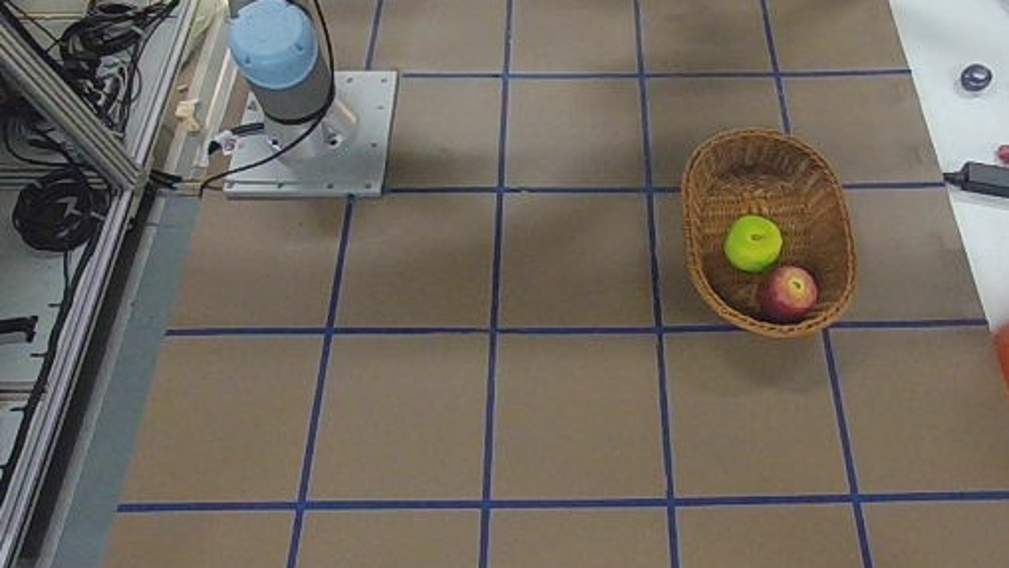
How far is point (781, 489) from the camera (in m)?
0.951
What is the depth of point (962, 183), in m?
1.264
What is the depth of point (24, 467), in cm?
161.3
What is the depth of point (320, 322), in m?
1.068
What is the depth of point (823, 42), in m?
1.331
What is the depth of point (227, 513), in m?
0.939
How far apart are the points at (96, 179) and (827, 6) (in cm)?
184.8
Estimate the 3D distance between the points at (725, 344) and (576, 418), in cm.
23.9
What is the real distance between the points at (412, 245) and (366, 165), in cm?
16.4
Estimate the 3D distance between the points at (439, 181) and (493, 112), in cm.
16.3
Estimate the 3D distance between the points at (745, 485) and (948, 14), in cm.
105.6
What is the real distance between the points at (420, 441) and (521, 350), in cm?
18.4
